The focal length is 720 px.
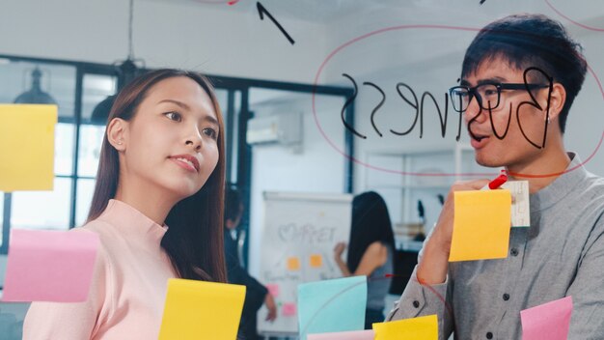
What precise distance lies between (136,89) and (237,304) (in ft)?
1.07

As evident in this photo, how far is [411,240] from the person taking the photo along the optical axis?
1.24 meters

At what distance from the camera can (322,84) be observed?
1159 millimetres

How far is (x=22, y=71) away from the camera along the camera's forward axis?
893mm

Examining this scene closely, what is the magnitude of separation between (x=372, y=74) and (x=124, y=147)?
471 millimetres

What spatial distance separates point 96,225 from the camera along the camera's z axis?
2.98 feet

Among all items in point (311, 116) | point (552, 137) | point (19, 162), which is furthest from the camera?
point (552, 137)

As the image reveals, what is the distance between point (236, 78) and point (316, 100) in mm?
161

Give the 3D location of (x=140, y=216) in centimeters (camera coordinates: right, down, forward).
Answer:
(-21, 6, 94)

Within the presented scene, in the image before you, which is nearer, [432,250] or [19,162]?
[19,162]

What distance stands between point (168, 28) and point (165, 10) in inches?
1.0

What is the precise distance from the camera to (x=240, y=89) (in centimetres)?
103

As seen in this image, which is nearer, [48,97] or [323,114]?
[48,97]

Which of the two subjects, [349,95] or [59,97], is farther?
[349,95]

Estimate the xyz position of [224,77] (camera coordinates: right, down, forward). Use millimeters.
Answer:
(-109, -130, 1017)

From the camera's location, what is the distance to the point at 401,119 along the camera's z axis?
4.12 ft

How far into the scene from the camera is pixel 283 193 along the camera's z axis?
1.06m

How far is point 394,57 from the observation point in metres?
1.24

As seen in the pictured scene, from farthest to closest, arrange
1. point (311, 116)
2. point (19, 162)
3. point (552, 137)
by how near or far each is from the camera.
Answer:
point (552, 137)
point (311, 116)
point (19, 162)

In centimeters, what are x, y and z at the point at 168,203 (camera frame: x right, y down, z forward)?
(-18, 4, 97)

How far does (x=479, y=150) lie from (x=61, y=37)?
74 centimetres

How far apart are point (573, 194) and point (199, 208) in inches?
27.2

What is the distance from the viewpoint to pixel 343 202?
113cm
